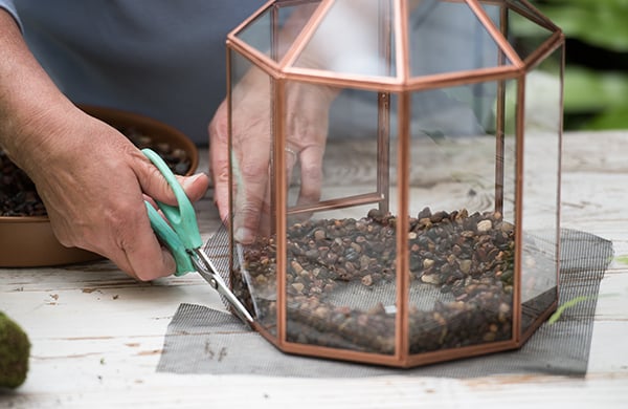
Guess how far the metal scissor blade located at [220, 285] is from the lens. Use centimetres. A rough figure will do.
I'd estimate 100 centimetres.
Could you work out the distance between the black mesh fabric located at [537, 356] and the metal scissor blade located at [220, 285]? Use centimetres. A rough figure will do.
It comes to 22 centimetres.
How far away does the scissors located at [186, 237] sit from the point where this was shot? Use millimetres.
Approximately 1016 millimetres.
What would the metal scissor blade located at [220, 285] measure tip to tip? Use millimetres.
Around 65 millimetres, longest side.
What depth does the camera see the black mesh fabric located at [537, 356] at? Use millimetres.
About 942 millimetres from the camera.
